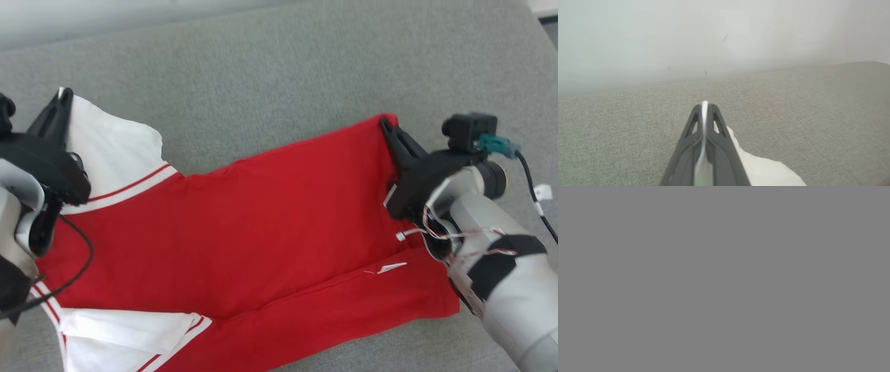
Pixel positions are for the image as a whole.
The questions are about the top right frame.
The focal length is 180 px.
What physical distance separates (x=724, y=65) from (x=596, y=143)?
13.90 inches

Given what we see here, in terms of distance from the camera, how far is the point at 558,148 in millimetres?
151

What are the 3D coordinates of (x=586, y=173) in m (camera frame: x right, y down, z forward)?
(-0.121, 0.071, 0.141)

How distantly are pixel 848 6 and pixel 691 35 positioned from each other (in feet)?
1.454

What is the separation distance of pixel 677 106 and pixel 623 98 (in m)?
0.073

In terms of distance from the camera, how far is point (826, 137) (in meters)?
0.267

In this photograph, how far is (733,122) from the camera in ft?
0.798

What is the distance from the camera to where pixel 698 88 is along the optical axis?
287mm

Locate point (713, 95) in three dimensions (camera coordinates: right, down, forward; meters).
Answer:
(-0.018, 0.003, 0.284)

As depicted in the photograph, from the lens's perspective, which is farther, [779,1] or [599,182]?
[779,1]

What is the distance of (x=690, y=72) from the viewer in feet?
1.442

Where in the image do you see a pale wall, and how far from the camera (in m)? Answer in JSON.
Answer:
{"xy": [649, 18], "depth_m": 0.321}

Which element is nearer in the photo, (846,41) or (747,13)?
(747,13)

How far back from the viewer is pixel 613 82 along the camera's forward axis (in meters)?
0.364

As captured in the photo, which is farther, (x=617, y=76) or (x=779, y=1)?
(x=779, y=1)

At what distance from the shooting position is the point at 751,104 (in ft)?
0.948

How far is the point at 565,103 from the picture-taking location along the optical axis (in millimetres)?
199

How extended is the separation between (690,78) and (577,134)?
0.300 meters
